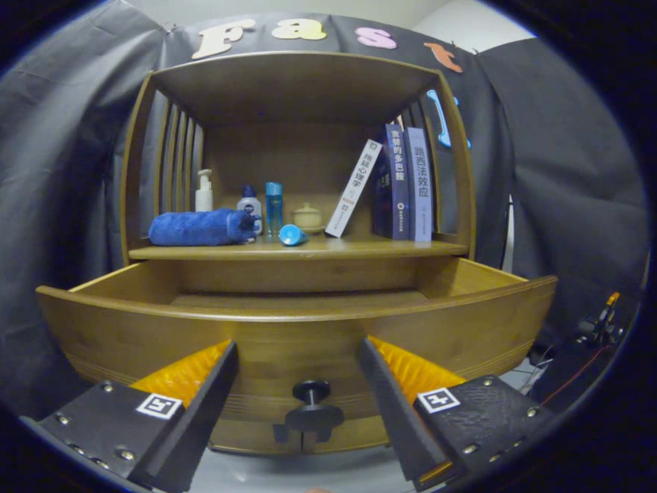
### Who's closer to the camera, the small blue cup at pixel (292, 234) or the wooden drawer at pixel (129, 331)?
The wooden drawer.

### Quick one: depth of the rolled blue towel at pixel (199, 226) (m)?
Approx. 0.337 metres.

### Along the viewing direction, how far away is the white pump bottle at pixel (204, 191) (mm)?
Approx. 508 millimetres.

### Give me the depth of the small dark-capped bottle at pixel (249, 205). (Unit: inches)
Approx. 22.0 inches.

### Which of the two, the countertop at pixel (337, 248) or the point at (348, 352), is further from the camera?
The countertop at pixel (337, 248).

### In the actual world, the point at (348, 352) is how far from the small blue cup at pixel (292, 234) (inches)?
Approx. 9.1 inches.

